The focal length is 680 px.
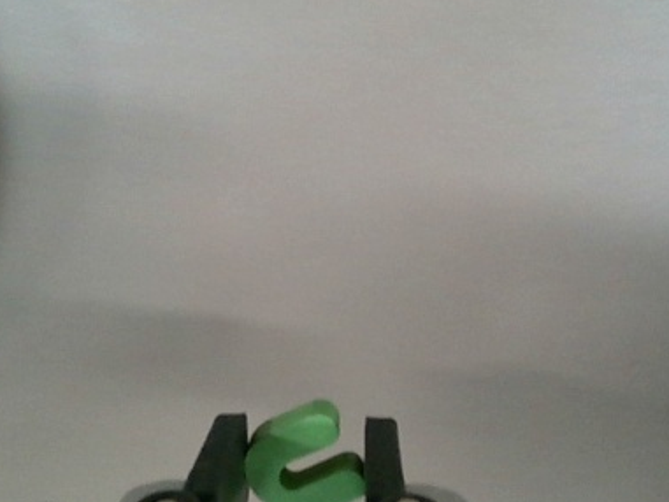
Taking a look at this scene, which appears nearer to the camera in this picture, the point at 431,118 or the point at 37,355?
the point at 431,118

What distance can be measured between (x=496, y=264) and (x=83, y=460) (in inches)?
6.77

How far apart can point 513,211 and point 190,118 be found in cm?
11.5

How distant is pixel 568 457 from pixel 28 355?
202mm

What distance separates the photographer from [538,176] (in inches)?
9.01

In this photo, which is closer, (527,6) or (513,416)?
(527,6)

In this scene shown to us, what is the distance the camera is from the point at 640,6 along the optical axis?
21.5 cm

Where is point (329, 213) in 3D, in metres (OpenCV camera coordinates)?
(-0.002, -0.013, 0.237)

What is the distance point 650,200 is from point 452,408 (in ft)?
0.33

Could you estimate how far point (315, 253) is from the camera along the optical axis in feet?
0.79

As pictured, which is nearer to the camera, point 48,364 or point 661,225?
point 661,225

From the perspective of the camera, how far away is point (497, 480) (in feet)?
0.83

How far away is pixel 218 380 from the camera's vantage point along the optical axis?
0.25 metres

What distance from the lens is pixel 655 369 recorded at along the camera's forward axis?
0.789 feet

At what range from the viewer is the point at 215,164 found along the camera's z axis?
235mm

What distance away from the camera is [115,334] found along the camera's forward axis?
25.1 cm

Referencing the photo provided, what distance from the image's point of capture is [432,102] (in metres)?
0.23

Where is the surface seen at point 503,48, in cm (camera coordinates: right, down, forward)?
(5.6, -6.7, 22.1)

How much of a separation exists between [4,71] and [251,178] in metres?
0.09

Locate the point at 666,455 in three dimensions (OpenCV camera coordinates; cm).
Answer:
(12.1, 7.4, 24.7)

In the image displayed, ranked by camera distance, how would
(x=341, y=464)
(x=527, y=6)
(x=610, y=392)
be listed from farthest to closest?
(x=610, y=392) → (x=527, y=6) → (x=341, y=464)

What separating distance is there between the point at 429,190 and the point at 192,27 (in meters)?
0.10

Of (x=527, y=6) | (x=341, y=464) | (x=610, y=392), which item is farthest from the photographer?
(x=610, y=392)
